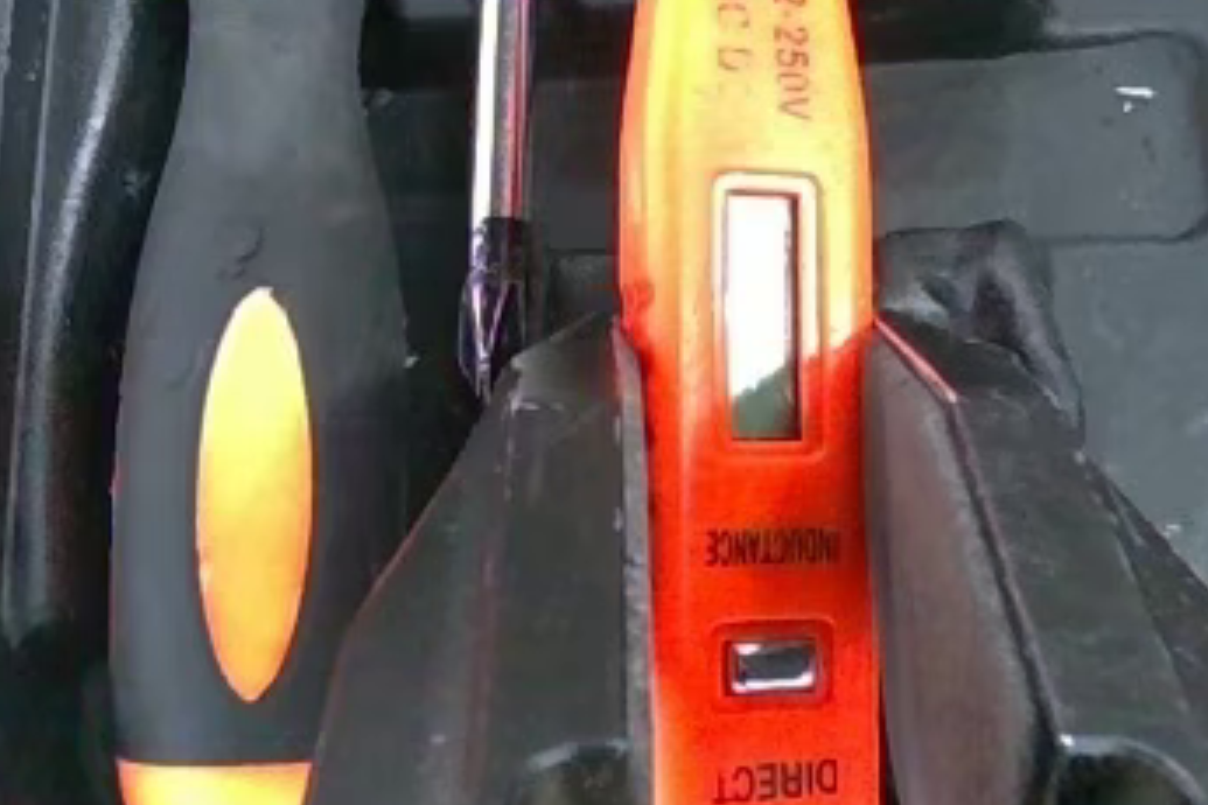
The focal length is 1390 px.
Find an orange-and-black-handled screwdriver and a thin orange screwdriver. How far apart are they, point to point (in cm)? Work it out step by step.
Orange-and-black-handled screwdriver: pixel (236, 460), depth ≈ 10.8 cm
Thin orange screwdriver: pixel (747, 197), depth ≈ 9.5 cm
Difference in the image plane ≈ 4.3 cm
Depth difference = 10.8 - 9.5 = 1.3 cm
Distance = √(difference in the image plane² + depth difference²) = √(4.3² + 1.3²) = 4.5 cm
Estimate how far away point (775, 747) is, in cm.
9.0
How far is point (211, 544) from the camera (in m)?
0.107
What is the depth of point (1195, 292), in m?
0.119
